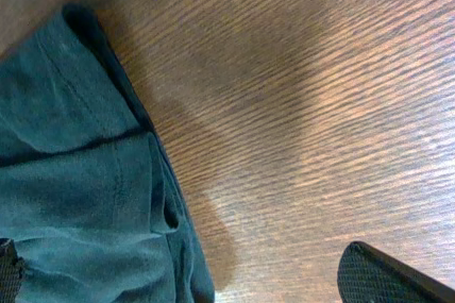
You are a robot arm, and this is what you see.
Question: Need depth of the dark grey-green cloth garment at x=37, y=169 from the camera. [m] Return JSON.
Answer: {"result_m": 0.20}

Question: Please report the left/right offset of the dark grey-green cloth garment from the gripper. [m] Return JSON. Positive means left.
Answer: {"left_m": 0.08}

